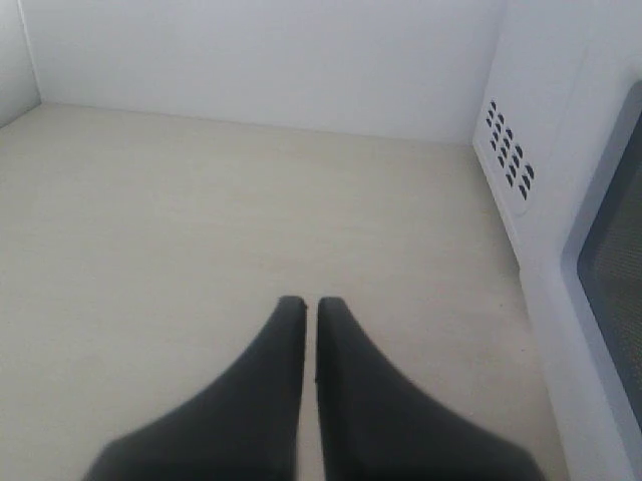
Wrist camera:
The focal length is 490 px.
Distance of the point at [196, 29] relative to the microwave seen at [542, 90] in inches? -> 16.2 inches
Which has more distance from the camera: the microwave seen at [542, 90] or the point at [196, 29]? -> the point at [196, 29]
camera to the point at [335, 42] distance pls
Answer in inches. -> 23.2 inches
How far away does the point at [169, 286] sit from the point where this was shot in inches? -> 15.5 inches
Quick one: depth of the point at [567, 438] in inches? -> 11.4 inches
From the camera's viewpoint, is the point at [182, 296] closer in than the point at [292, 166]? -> yes
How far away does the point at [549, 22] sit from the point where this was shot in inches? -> 15.8 inches
